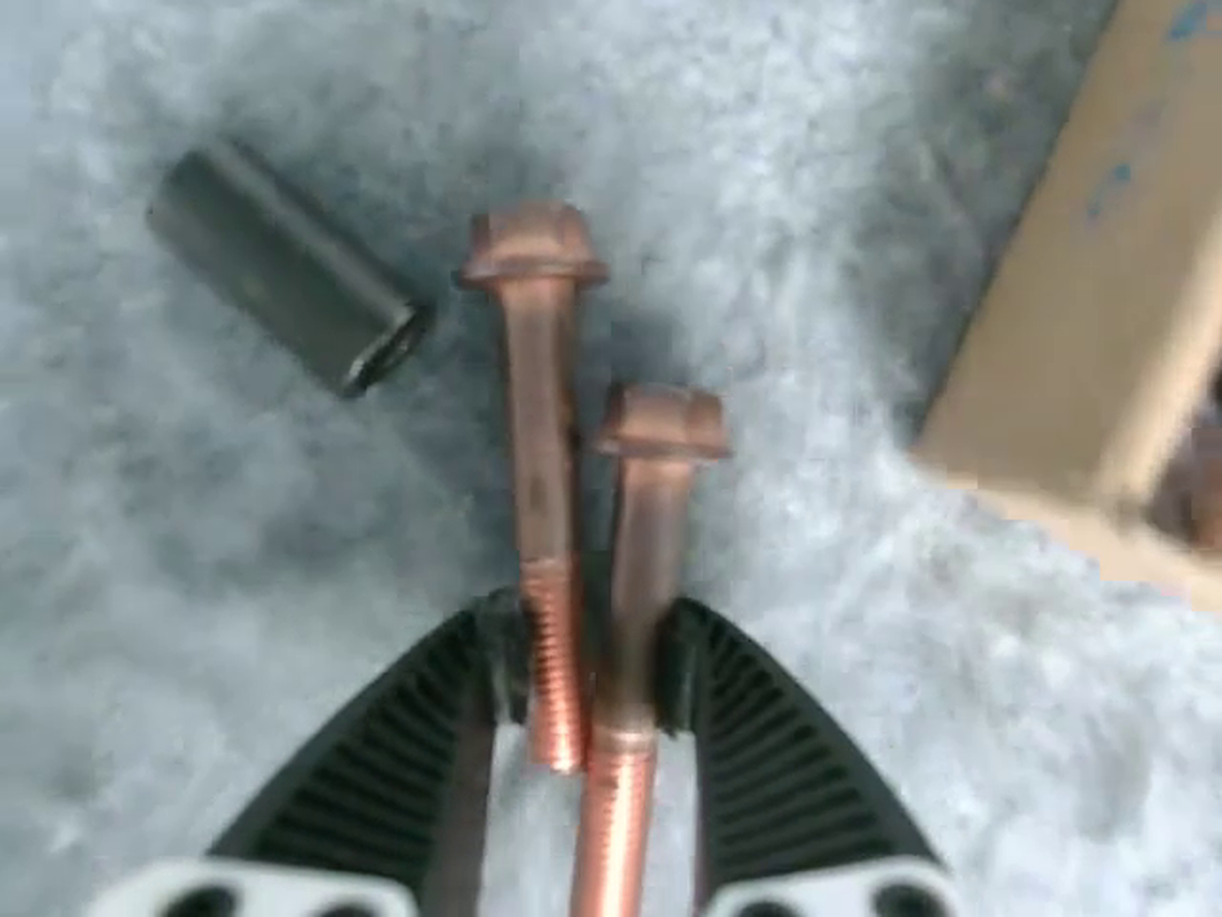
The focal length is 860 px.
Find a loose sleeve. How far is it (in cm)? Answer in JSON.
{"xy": [287, 266], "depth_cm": 11.2}
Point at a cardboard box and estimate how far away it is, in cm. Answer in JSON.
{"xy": [1091, 287], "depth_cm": 9.7}
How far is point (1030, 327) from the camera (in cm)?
10.8
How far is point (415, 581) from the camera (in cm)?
12.8
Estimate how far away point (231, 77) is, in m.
0.123
